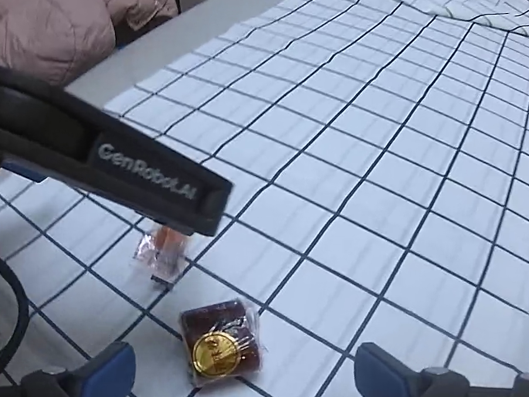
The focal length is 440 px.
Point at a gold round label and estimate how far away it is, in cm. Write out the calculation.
Location: (214, 355)
Edges: (192, 362), (238, 347)
Size in the image = sqrt((238 - 192)^2 + (362 - 347)^2) = 48 px
True size ≈ 2.0 cm
Depth = focal length * true size / size in the image = 440 * 2.0 / 48 = 18.3 cm
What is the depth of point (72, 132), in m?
0.106
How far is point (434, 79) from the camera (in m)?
0.361
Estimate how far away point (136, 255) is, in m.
0.241
